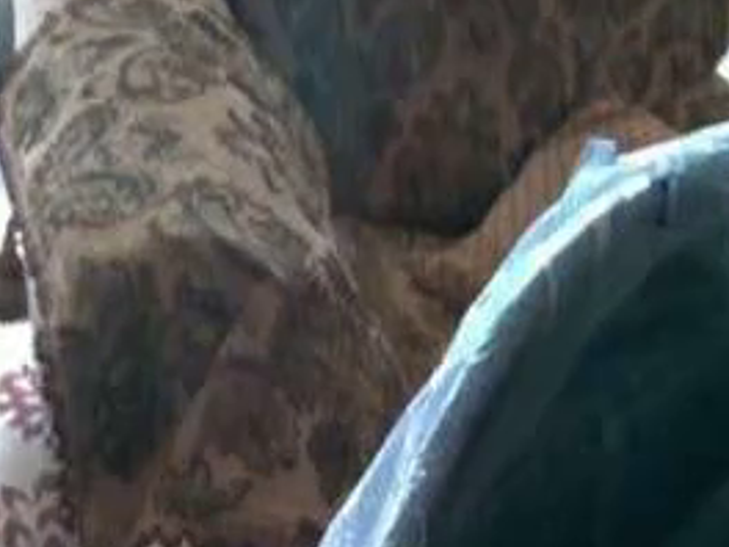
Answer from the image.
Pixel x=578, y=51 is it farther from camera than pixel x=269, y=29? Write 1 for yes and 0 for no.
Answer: 1
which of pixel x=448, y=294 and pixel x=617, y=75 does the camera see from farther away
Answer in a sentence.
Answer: As for pixel x=448, y=294 and pixel x=617, y=75, the farther away is pixel x=617, y=75.
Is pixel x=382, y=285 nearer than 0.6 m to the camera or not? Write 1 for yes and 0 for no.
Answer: 0
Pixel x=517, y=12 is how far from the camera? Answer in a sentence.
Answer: The z-distance from the camera to pixel x=517, y=12 is 1.28 m.
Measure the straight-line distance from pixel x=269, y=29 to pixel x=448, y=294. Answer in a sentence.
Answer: Pixel x=269, y=29 and pixel x=448, y=294 sit about 0.34 m from each other.
